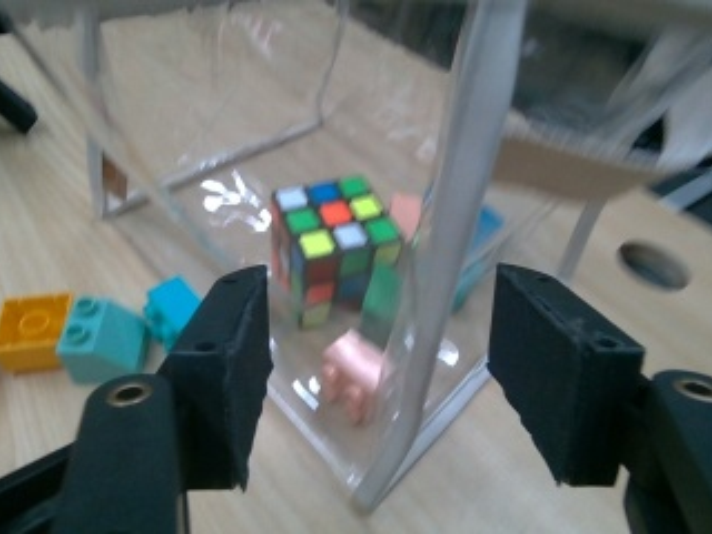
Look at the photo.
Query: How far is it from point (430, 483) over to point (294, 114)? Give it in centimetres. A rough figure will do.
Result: That's roughly 32 centimetres.
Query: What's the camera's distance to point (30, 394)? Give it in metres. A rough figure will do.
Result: The camera is 0.22 metres from point (30, 394).
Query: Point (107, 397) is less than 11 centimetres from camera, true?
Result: yes
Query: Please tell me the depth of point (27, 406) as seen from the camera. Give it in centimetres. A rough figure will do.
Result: 22 centimetres from the camera.
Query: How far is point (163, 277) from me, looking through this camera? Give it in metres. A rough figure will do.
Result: The camera is 0.28 metres from point (163, 277).
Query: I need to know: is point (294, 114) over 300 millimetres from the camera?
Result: yes
